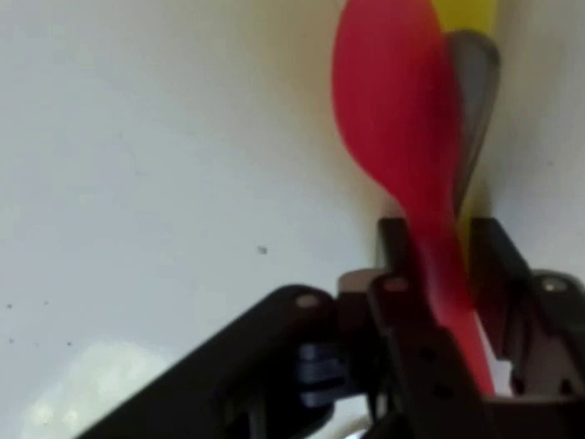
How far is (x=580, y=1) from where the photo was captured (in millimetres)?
151

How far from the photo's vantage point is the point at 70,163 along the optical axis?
0.169 meters

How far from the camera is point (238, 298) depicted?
17.5 cm

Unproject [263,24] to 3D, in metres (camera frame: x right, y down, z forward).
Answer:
(-0.007, -0.049, 0.154)

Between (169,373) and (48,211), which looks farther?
(48,211)

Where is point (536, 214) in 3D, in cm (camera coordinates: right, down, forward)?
(6.7, -0.1, 16.5)

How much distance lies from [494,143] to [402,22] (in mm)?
41

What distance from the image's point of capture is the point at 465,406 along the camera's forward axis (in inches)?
3.34

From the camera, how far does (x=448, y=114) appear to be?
0.500ft

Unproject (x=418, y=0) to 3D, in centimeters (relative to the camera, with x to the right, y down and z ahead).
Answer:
(3.1, -5.4, 14.8)

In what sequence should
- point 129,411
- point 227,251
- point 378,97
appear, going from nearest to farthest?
1. point 129,411
2. point 378,97
3. point 227,251

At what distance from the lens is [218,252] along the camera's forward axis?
172 mm

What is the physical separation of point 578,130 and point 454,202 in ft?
0.126

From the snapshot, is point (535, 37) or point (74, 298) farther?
point (74, 298)

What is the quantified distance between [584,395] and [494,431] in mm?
21

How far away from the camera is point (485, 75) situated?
15.4cm

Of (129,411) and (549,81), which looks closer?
(129,411)

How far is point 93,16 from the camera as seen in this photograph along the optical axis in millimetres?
155

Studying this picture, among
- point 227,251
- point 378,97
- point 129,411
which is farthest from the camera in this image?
point 227,251

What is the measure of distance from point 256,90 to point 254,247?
4.3 cm

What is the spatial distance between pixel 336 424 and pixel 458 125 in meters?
0.092

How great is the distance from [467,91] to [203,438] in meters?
0.108

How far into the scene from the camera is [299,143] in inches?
6.35
